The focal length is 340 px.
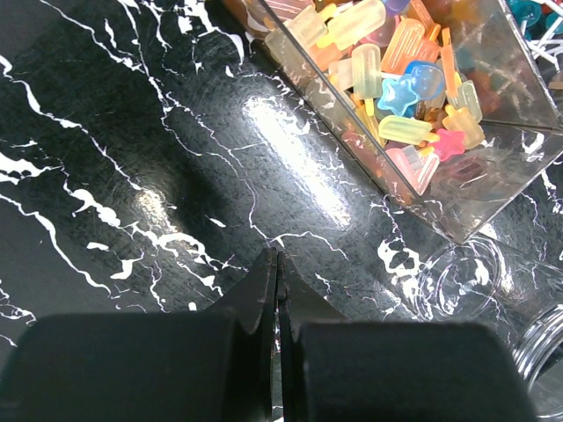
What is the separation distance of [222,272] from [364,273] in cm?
10.2

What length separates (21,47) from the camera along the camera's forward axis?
6.24 inches

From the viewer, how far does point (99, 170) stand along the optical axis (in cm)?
18.3

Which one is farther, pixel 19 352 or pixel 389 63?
pixel 389 63

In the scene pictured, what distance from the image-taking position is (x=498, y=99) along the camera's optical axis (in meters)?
0.192

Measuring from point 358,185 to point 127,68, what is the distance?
14.8 centimetres

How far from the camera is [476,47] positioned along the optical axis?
0.577ft

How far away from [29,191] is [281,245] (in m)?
0.143

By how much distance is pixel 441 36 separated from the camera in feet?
0.604

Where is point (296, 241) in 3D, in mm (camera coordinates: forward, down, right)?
(225, 18, 9)

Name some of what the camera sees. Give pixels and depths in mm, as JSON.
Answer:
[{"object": "table", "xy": [132, 176], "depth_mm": 188}]

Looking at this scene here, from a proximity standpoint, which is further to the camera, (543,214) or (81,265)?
(543,214)

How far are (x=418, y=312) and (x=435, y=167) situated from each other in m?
0.126

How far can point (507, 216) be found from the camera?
0.263 meters

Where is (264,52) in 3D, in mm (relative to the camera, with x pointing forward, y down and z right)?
(185, -88, -10)

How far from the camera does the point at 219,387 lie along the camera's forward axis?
0.032 metres

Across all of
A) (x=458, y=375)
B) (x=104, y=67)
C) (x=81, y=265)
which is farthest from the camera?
(x=81, y=265)

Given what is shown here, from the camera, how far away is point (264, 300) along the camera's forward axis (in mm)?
87
